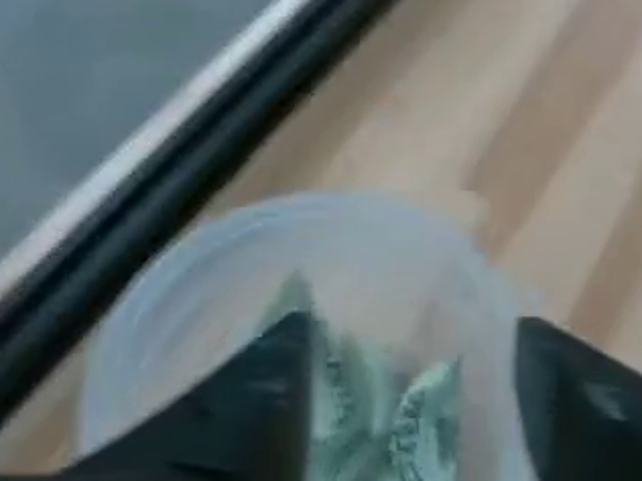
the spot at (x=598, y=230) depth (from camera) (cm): 22.7
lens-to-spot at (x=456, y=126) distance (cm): 25.4
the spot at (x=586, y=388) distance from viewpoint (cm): 7.9
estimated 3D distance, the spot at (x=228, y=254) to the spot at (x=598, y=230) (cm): 13.3
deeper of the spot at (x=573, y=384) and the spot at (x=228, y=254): spot at (x=228, y=254)
